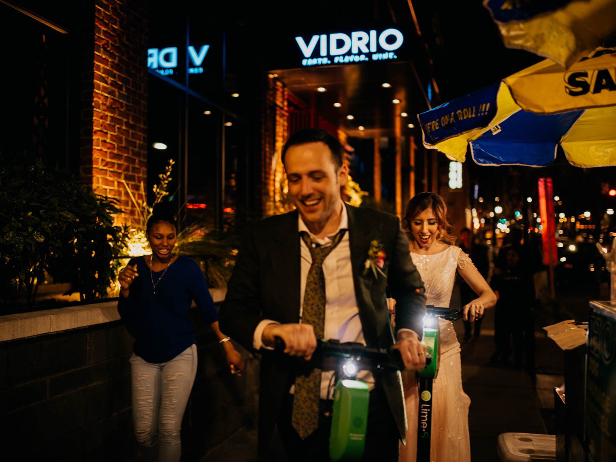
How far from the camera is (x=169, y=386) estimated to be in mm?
4196

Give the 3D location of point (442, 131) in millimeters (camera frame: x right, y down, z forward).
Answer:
(1118, -827, 4664)

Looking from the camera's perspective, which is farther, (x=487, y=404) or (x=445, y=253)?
(x=487, y=404)

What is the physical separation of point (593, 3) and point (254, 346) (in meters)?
2.39

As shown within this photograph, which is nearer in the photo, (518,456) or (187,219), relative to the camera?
(518,456)

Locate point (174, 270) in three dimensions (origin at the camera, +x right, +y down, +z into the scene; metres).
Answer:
(-1.05, 0.31, 4.43)

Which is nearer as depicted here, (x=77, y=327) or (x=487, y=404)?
(x=77, y=327)

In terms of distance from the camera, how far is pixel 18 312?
158 inches

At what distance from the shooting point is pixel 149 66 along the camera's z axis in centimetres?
876

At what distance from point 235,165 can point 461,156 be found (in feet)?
20.8

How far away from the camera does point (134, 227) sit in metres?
6.81

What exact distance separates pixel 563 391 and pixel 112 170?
5202 mm

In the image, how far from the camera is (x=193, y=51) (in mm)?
9666

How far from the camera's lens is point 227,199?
34.8 feet

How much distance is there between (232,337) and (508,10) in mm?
2138

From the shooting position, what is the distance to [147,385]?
4.15 m

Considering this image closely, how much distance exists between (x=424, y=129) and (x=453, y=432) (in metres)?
2.53

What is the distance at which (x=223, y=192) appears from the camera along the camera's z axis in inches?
401

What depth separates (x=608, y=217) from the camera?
670 inches

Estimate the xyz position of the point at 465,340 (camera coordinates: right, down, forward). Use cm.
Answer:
(333, 232, 1187)

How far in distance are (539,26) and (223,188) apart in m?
7.86

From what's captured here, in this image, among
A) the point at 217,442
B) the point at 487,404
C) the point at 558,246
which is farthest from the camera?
the point at 558,246

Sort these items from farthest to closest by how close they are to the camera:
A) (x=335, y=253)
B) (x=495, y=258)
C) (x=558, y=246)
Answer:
(x=558, y=246) > (x=495, y=258) > (x=335, y=253)
